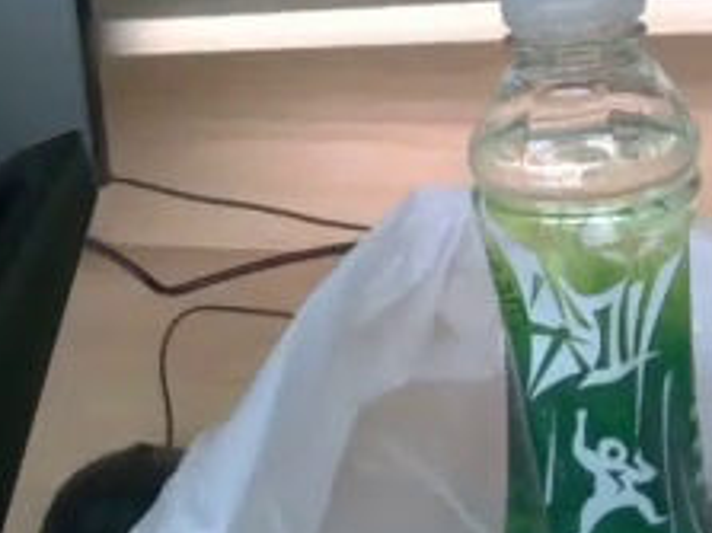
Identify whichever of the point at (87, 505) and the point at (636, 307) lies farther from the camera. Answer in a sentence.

Given the point at (87, 505) and the point at (636, 307), the farther one from the lens is the point at (87, 505).

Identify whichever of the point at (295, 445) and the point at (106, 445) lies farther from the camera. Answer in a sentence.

Given the point at (295, 445) and the point at (106, 445), the farther one from the lens is the point at (106, 445).

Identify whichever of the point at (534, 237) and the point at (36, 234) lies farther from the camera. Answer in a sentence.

Given the point at (534, 237) and the point at (36, 234), the farther one from the lens is the point at (534, 237).

